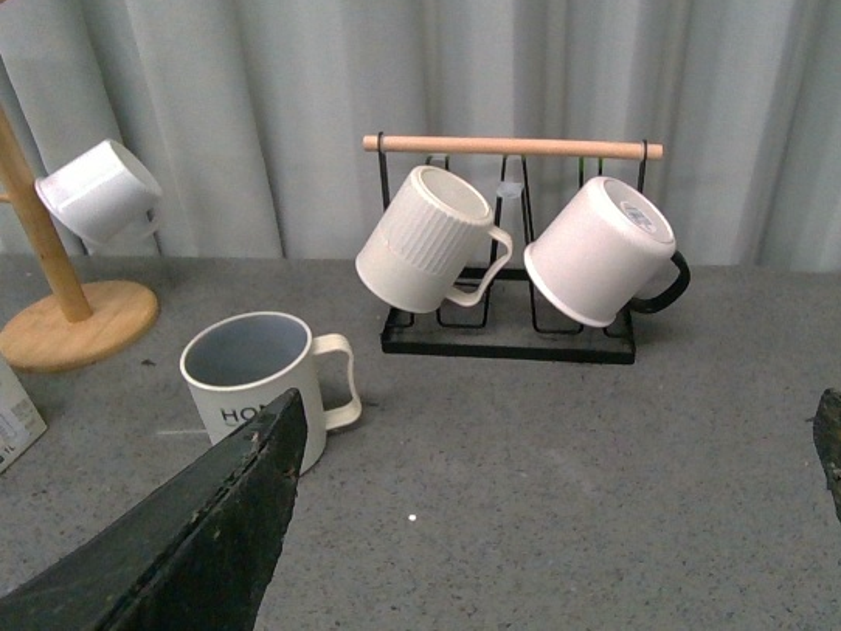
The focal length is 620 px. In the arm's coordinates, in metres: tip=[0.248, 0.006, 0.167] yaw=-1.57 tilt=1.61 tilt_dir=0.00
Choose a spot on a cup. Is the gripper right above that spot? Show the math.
Cup: pixel (245, 358)
Where the gripper would land: below the image
Error right in the image ≈ -0.194 m
Error up in the image ≈ 0.282 m
Image right, in the arm's axes = (cos(yaw), sin(yaw)) = (cos(-1.57), sin(-1.57)) = (0.001, -1.000)
Image up, in the arm's axes = (-sin(yaw), cos(yaw)) = (1.000, 0.001)
Move = error right × image right + error up × image up = -0.194 × (0.001, -1.000) + 0.282 × (1.000, 0.001) = (0.282, 0.194) m
Target = tip + move = (0.248, 0.006) + (0.282, 0.194) = (0.530, 0.200) m
Length of the move = √(0.282² + 0.194²) = 0.342 m
Lined up (within 0.02 m)? 0.342 ≥ 0.02, so no
